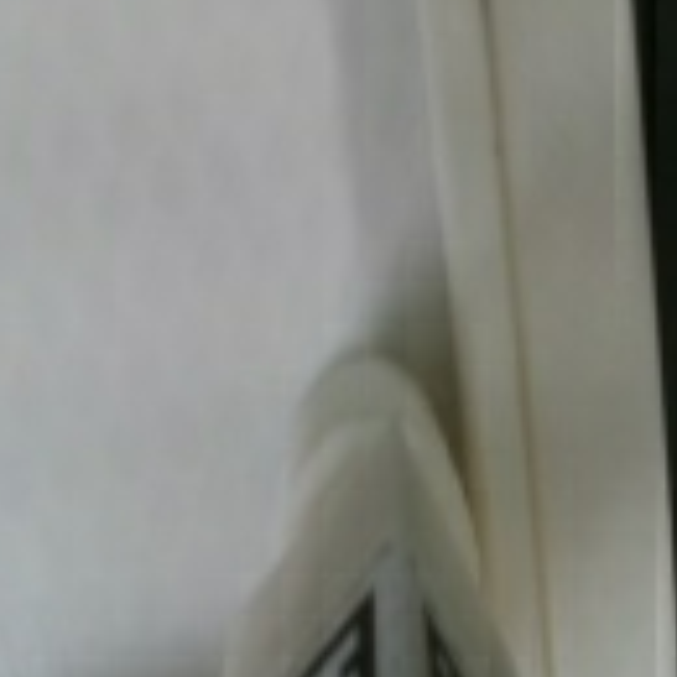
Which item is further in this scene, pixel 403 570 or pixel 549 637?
pixel 549 637

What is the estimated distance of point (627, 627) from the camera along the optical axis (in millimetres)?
131

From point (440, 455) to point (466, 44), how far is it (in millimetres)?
43

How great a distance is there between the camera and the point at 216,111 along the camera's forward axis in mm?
148

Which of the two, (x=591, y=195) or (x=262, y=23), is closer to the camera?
(x=591, y=195)

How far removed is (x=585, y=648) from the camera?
13.2cm

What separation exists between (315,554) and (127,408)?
0.204 feet

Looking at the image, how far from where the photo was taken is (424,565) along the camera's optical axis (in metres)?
0.10

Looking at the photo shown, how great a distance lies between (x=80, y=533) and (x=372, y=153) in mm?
67

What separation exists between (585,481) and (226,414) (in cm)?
6.5

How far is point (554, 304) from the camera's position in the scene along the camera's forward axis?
0.412 feet

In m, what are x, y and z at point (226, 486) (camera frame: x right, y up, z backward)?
(-0.021, -0.016, -0.155)

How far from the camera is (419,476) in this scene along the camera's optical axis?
0.11 meters

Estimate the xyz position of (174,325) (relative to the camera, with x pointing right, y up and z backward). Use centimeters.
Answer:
(-3.0, 0.1, -15.2)

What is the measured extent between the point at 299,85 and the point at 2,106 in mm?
52

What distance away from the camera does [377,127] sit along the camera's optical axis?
148 mm

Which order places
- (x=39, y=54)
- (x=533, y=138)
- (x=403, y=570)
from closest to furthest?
(x=403, y=570) → (x=533, y=138) → (x=39, y=54)

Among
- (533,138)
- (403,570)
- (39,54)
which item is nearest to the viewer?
(403,570)

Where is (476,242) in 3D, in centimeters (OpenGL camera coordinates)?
(2.1, 0.8, -12.5)

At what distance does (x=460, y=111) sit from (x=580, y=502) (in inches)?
1.57

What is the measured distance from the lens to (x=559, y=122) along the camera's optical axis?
12.2 centimetres

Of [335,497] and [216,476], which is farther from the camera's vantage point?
[216,476]

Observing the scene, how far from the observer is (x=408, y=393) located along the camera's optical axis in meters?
0.15
